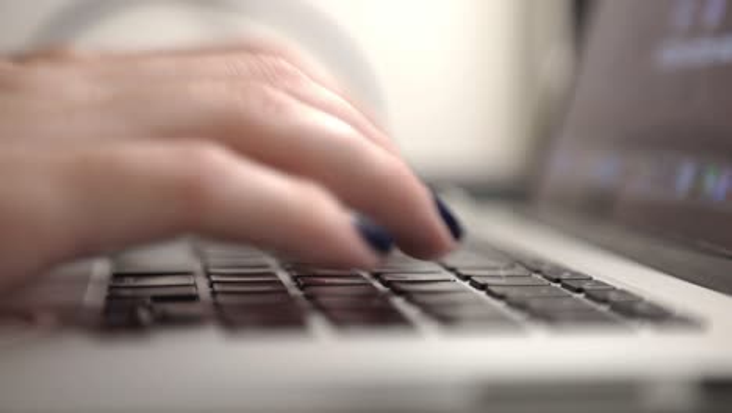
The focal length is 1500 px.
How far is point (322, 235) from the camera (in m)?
0.281
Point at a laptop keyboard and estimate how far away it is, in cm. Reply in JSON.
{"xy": [374, 296], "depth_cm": 28.8}
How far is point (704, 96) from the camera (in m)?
0.395
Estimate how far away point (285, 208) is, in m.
0.279
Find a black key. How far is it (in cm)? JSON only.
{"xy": [155, 293], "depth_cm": 28.9}
